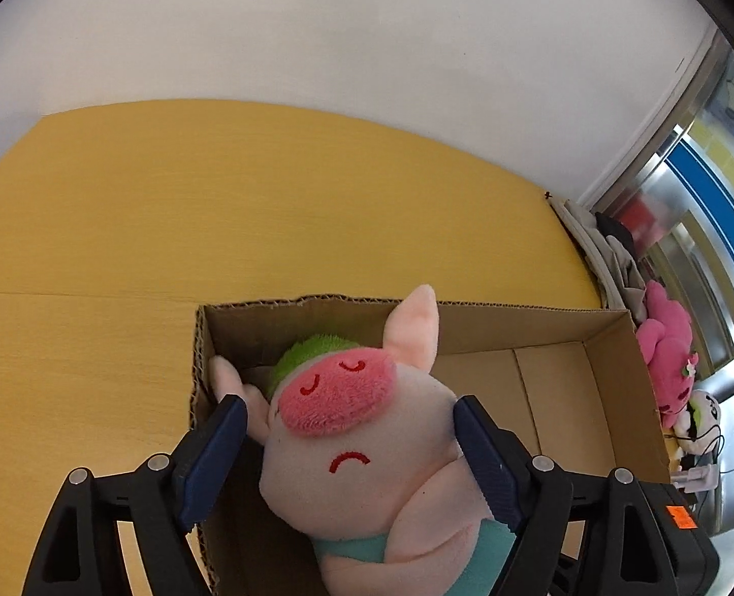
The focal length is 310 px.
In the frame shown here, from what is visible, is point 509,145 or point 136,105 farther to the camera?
point 509,145

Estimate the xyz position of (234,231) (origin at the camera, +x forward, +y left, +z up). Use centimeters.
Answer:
(25.6, 11.6, 6.1)

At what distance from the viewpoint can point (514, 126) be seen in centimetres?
52.5

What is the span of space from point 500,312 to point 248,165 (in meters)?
0.298

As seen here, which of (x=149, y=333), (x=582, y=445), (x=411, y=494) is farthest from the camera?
(x=582, y=445)

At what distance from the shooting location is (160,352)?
17.7cm

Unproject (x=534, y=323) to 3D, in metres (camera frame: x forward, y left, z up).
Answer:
(0.242, -0.145, -0.021)

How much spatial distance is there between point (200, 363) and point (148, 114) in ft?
1.445

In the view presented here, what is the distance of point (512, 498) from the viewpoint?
63 millimetres

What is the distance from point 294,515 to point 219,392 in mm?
62

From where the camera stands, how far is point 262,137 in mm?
355

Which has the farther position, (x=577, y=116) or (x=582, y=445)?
(x=577, y=116)

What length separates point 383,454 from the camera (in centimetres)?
9.9

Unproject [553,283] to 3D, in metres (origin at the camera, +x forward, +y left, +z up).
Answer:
(0.413, -0.284, 0.026)

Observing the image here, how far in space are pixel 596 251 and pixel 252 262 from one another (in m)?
0.630

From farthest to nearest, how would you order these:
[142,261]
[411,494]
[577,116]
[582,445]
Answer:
1. [577,116]
2. [582,445]
3. [142,261]
4. [411,494]

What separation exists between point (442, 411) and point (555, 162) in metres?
0.767

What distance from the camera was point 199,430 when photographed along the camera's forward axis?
0.083m

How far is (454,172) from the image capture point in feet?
1.584

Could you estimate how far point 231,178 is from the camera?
293 mm

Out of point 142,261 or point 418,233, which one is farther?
point 418,233

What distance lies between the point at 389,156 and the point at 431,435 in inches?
16.51

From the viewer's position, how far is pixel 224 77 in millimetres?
363
